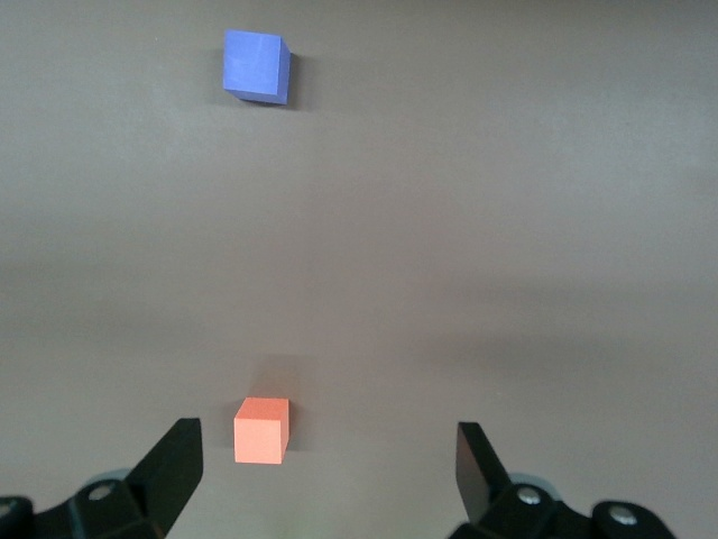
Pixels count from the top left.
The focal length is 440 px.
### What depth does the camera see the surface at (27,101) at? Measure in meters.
0.521m

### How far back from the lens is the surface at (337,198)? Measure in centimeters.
54.5cm

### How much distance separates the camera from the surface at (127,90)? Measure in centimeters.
51.8cm

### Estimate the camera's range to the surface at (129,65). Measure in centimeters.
51.3cm

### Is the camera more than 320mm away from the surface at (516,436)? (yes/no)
yes

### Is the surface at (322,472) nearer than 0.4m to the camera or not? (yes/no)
no

